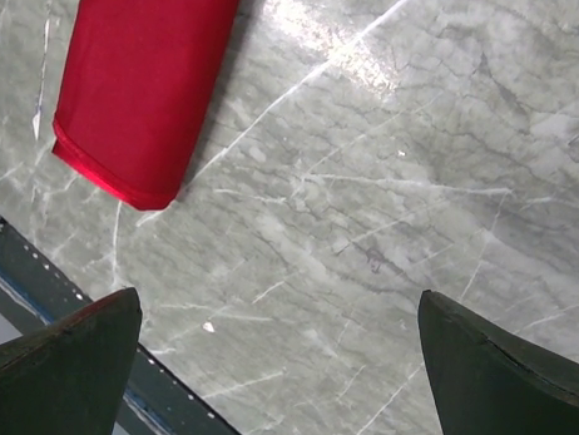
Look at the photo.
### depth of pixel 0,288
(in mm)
around 454 millimeters

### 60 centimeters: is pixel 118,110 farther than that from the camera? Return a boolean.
false

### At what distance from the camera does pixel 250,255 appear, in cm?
around 28.0 centimeters

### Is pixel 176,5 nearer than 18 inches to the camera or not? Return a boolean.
true

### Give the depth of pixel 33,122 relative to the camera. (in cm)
around 33.5 centimeters

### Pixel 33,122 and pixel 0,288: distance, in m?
around 0.201 meters

